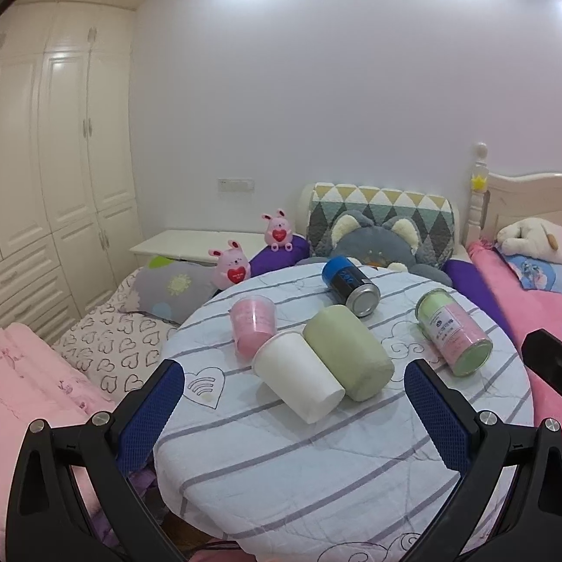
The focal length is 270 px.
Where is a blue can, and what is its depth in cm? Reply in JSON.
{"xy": [354, 291], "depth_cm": 39.9}
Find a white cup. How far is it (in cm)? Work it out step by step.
Location: (287, 363)
Edge pixels: (278, 396), (318, 357)
Size in pixels = sqrt((318 - 278)^2 + (396 - 357)^2) = 56 px
True size: about 5.8 cm
Depth = focal length * true size / size in pixels = 270 * 5.8 / 56 = 28.0 cm
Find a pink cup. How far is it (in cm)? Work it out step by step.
Location: (253, 314)
Edge pixels: (232, 330), (276, 323)
Size in pixels = sqrt((276 - 232)^2 + (330 - 323)^2) = 45 px
True size: about 5.7 cm
Depth = focal length * true size / size in pixels = 270 * 5.7 / 45 = 34.2 cm
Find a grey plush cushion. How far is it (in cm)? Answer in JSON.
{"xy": [167, 289], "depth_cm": 112.8}
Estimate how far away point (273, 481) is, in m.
0.195
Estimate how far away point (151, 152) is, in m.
1.522
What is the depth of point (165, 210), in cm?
171.2
